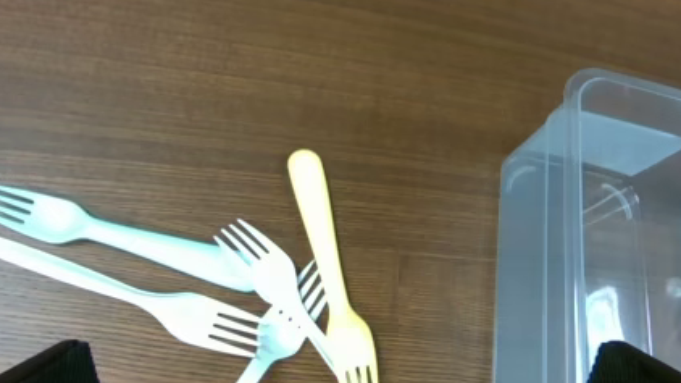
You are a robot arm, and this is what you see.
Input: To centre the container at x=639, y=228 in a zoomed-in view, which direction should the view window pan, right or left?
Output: Right.
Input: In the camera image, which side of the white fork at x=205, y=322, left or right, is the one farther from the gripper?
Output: Left.
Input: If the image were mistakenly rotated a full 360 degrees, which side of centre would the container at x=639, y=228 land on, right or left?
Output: Right.
